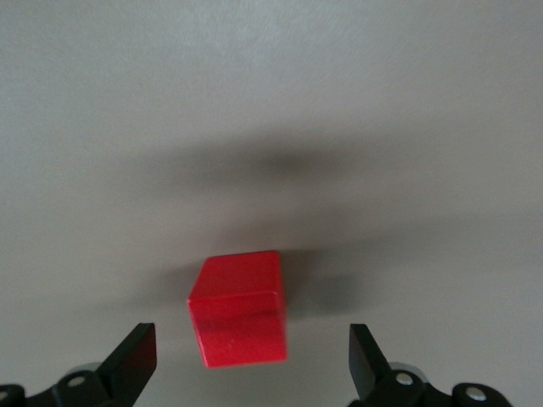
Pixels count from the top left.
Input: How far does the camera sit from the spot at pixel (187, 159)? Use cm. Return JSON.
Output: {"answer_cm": 20.5}
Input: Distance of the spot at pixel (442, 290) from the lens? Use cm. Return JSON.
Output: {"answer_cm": 23.9}
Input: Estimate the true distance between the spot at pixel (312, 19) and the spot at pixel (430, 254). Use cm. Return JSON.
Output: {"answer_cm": 17.0}
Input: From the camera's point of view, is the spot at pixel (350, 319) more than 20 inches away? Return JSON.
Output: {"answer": false}
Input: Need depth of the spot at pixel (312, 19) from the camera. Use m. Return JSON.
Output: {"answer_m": 0.178}
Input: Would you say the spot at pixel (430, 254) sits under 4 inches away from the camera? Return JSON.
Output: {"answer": false}
